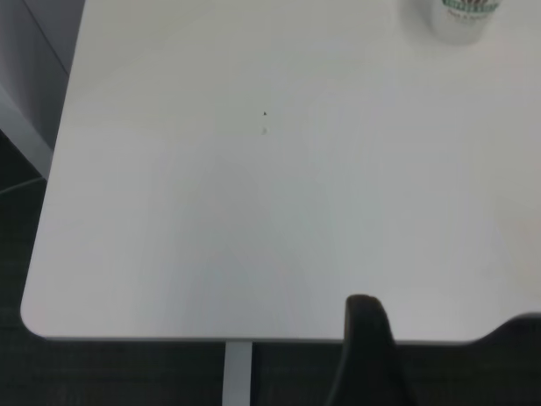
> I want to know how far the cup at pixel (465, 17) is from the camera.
0.556 meters
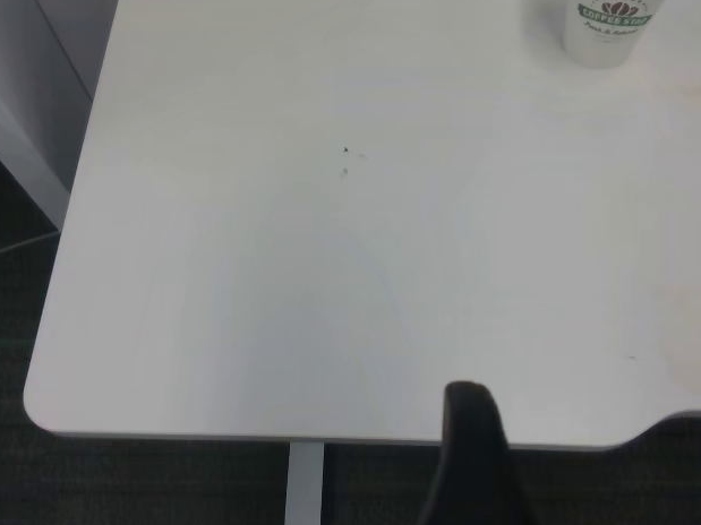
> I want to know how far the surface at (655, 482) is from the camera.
1.274 meters
